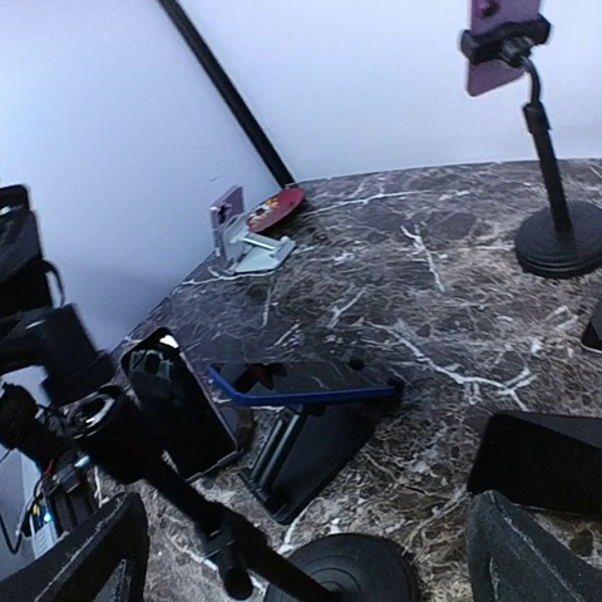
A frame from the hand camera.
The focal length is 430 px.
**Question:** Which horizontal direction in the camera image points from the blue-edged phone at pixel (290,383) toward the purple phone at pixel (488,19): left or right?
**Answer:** Right

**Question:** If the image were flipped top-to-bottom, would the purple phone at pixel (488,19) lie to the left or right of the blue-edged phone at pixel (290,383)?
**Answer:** Right

